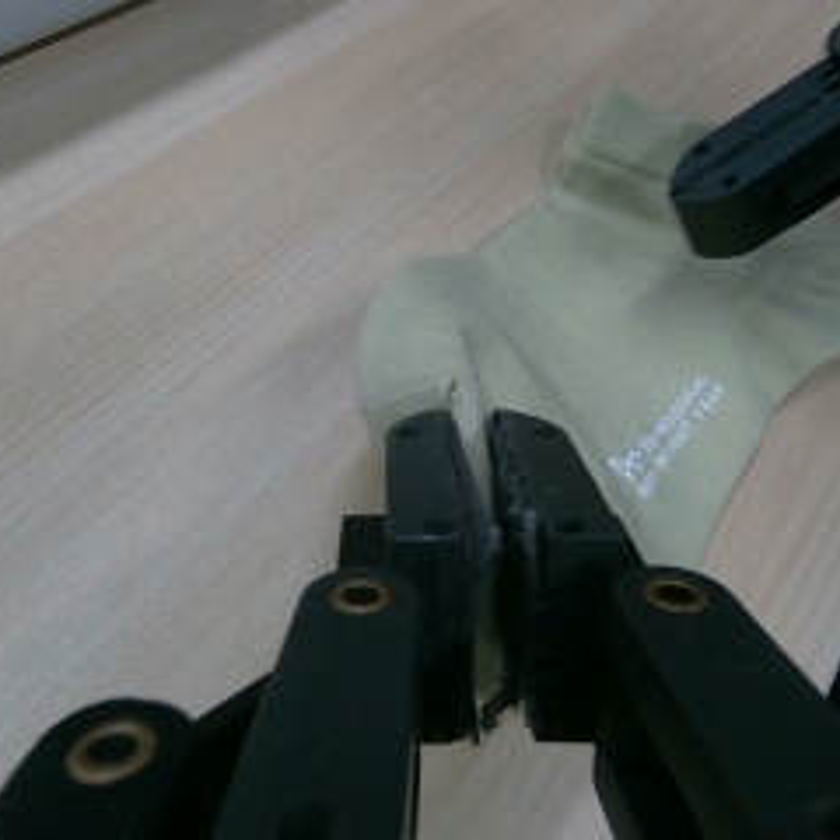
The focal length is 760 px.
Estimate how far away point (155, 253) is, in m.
0.170
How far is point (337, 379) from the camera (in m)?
0.164
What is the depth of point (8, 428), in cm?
14.3
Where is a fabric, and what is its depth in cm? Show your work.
Location: (575, 323)
Endpoints: (494, 234), (753, 449)
Span in pixels = sqrt((753 - 494)**2 + (449 - 234)**2) = 337 px
Actual span ~ 8.0 cm
Distance = focal length * actual span / span in pixels = 760 * 8.0 / 337 = 18.0 cm
